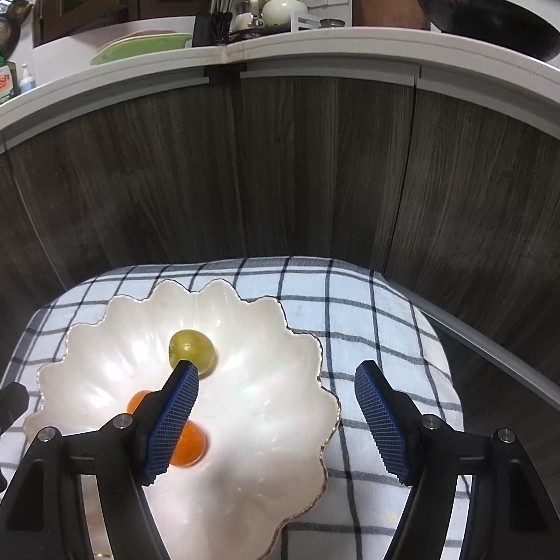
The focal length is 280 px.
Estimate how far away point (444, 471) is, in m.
0.05
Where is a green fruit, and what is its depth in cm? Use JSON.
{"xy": [191, 354], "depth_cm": 25.4}
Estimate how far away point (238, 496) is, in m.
0.19
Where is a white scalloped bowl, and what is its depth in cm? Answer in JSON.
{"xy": [254, 458], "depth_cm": 21.5}
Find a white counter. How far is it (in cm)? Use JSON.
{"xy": [318, 48], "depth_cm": 28.9}
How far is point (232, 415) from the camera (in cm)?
24.8
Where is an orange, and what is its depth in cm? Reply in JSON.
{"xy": [190, 444], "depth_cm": 19.4}
